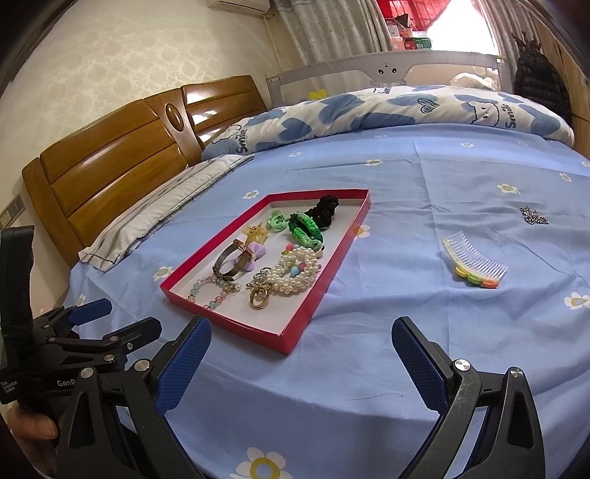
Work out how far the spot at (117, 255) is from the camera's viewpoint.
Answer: About 18.8 inches from the camera.
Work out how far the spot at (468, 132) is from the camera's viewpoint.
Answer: About 23.0 inches from the camera.
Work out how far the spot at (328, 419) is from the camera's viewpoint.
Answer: About 4.7 inches from the camera.
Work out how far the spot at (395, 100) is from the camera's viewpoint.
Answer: About 29.0 inches from the camera.
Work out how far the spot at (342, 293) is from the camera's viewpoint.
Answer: About 8.8 inches from the camera.
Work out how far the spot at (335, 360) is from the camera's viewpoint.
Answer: About 6.5 inches from the camera.
